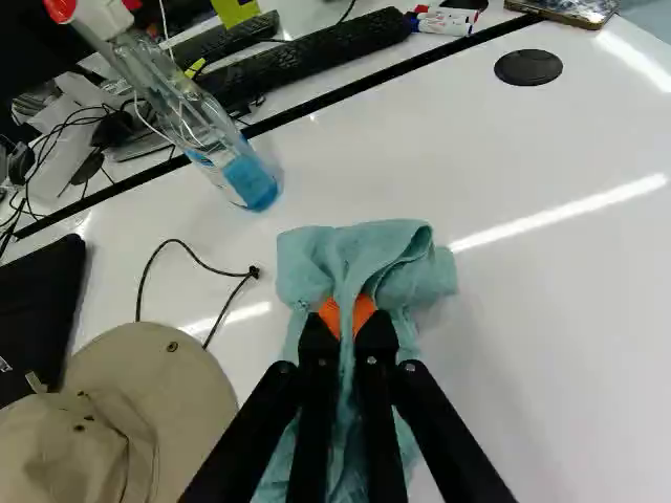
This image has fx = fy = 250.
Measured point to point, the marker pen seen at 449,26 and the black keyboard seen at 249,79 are 36.4 centimetres apart.
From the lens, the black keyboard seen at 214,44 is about 60.1 centimetres away.
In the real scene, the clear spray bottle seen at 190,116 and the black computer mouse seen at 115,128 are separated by 40.3 centimetres, point to point.
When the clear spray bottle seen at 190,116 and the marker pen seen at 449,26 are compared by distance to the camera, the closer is the clear spray bottle.
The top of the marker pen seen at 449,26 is 2.2 centimetres above the tabletop.
